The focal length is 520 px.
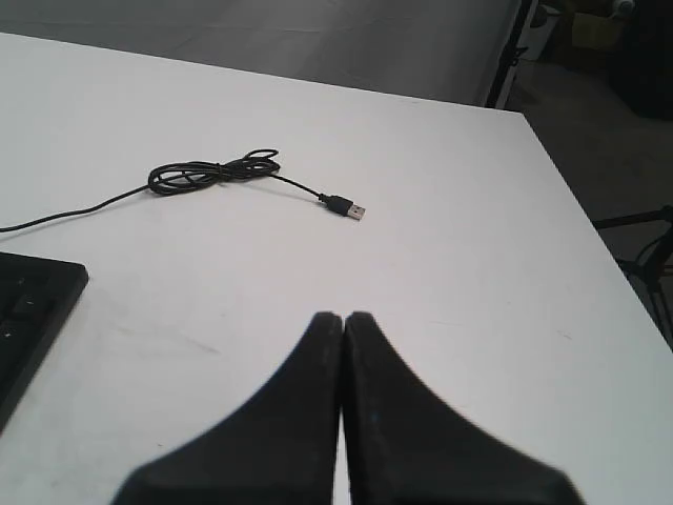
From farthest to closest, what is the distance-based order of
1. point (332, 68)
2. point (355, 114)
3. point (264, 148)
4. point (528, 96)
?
point (528, 96) > point (332, 68) > point (355, 114) > point (264, 148)

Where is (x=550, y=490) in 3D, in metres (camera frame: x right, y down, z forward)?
(0.021, 0.025, 0.051)

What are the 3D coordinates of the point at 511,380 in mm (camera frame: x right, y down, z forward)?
(106, 89, 314)

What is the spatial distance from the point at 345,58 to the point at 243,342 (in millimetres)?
821

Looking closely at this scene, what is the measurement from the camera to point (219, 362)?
11.38 inches

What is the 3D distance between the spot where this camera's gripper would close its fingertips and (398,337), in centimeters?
21.1

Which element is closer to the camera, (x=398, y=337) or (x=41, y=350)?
(x=41, y=350)

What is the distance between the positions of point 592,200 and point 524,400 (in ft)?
5.72

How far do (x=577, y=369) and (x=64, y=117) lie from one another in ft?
1.49

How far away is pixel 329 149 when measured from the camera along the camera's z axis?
0.50 metres

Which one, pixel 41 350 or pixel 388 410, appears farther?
pixel 41 350

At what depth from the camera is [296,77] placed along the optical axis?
1.03 metres

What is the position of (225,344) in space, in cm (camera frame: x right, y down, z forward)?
(-6.4, 6.5, 29.9)

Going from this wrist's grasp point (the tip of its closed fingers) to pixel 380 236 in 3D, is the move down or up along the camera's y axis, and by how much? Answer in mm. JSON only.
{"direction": "up", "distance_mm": 30}

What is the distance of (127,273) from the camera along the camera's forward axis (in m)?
0.33

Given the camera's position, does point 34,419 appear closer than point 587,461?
Yes

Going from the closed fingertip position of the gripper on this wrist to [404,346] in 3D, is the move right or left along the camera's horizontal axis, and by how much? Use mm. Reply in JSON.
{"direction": "right", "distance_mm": 41}

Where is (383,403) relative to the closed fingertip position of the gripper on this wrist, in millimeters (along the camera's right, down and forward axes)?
(5, -9, -44)

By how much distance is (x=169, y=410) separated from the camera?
0.861 ft

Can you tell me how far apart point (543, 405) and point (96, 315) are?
263 millimetres

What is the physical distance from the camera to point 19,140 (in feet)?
1.39

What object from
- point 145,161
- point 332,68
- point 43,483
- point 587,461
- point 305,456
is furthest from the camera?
point 332,68

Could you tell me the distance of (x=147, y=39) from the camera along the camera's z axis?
971mm

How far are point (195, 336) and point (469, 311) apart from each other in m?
0.18

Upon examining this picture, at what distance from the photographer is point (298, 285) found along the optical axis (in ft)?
1.14

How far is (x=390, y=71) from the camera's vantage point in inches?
40.87

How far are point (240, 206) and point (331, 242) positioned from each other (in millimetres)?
78
